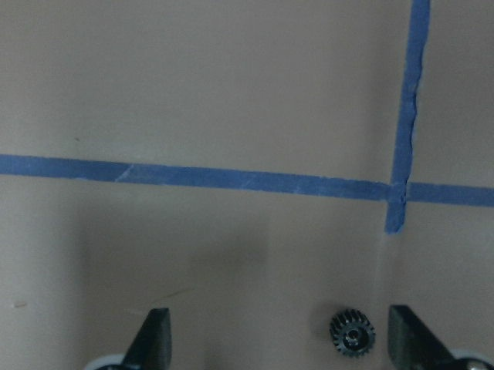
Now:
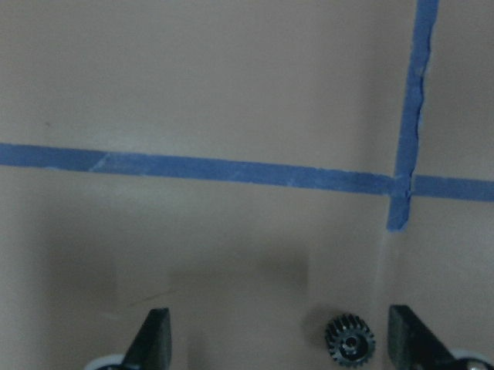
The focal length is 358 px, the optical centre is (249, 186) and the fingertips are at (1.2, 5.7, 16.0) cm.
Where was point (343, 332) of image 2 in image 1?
[346, 325]
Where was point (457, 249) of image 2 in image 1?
[449, 250]
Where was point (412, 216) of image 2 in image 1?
[408, 220]
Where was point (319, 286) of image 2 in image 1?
[324, 284]
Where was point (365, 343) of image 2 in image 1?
[366, 335]
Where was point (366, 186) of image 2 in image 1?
[365, 192]
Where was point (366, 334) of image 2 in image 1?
[367, 327]
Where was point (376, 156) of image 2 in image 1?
[374, 166]
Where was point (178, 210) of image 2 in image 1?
[195, 216]
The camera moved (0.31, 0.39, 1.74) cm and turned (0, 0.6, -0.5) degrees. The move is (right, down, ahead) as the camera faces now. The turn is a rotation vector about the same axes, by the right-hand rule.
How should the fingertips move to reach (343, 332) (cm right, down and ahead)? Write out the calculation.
Same point in image 1: (346, 325)
Lens distortion: small
Without the rotation = (346, 325) rotated by (0, -0.6, 0.5) degrees = (341, 325)
Parallax in y = 325 - 332 = -7 px, too small to triangulate
Depth ≈ 16.6 cm
Right of the camera = (x - centre x) · depth / focal length = (343 - 249) · 16.6 / 358 = 4.4 cm
Down from the camera = (y - centre y) · depth / focal length = (332 - 186) · 16.6 / 358 = 6.8 cm
Offset = (right, down, depth) - fingertips = (4.4, 6.8, 16.6) - (1.2, 5.7, 16.0) = (3.2, 1.1, 0.6) cm
If I closed now, would that point be between the fingertips? maybe
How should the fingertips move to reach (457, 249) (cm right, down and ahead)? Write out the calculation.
Same point in image 1: (449, 250)
Lens distortion: small
Without the rotation = (449, 250) rotated by (0, -0.6, 0.5) degrees = (444, 251)
Parallax in x = 444 - 457 = -13 px
Pixels from centre = 444 - 249 = 195 px
Depth = (focal length · move right - pixels from centre · move ahead) / parallax = (358 · 0.31 - 195 · 1.74) / (-13) = (110.98 - 339.3) / (-13) = -228.32 / (-13) = 17.6 cm
Right of the camera = (x - centre x) · depth / focal length = (457 - 249) · 17.6 / 358 = 10.2 cm
Down from the camera = (y - centre y) · depth / focal length = (249 - 186) · 17.6 / 358 = 3.1 cm
Offset = (right, down, depth) - fingertips = (10.2, 3.1, 17.6) - (1.2, 5.7, 16.0) = (9.0, -2.6, 1.6) cm
If I closed now, would that point be between the fingertips? no
